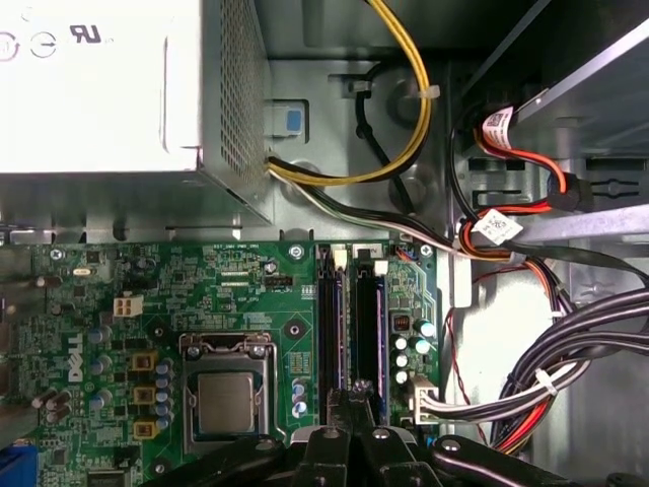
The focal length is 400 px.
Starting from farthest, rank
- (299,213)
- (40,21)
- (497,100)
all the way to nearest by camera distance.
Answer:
(299,213)
(497,100)
(40,21)

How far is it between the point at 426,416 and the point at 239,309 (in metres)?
0.113

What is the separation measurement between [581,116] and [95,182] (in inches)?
6.98

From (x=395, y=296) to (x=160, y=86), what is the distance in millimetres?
172

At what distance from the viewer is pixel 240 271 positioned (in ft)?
0.736

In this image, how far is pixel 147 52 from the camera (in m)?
0.083

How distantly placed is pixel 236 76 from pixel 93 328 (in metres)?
0.167

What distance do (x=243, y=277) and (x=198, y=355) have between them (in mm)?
49

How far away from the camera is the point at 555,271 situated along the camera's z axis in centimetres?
20.4

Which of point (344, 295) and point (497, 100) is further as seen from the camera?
point (344, 295)

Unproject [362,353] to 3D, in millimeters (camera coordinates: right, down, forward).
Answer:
(21, 56, 216)

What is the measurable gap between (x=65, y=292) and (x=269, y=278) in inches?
4.47

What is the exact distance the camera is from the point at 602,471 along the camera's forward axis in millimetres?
243

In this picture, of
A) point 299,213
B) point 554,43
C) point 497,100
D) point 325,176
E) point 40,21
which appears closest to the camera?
point 40,21

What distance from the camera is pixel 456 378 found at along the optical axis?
0.775 feet

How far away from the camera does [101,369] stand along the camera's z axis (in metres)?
0.212

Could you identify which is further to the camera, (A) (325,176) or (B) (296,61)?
(B) (296,61)

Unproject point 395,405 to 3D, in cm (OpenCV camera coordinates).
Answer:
(3.9, 8.5, 21.7)

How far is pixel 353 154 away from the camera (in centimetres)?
23.8

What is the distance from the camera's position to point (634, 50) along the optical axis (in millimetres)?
111

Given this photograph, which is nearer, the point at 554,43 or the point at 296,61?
the point at 554,43

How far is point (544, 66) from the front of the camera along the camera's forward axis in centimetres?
15.1

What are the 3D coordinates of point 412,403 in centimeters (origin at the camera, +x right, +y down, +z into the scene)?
(4.6, 7.9, 20.6)
